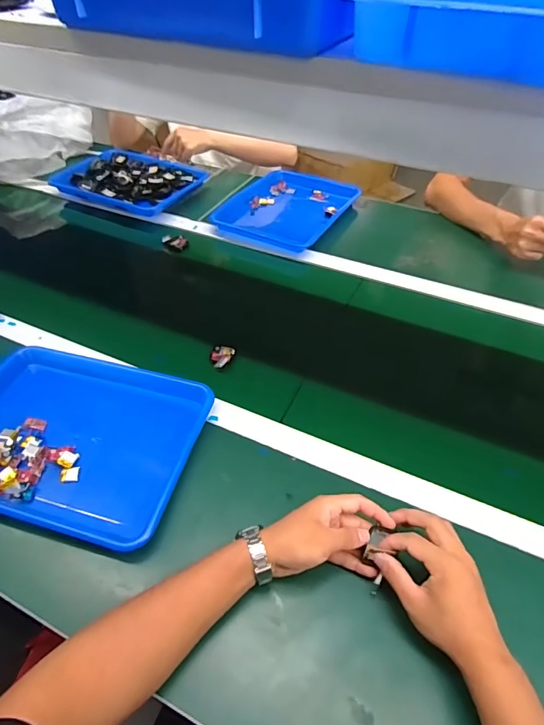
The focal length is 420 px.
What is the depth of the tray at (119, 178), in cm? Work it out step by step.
Opposite edges: (49, 182), (208, 174)
Physical size ~ 40.1 cm
Size in the image = sqrt((208 - 49)**2 + (182 - 174)**2) = 159 px
Distance = focal length * physical size / size in the image = 420 * 40.1 / 159 = 105.9 cm
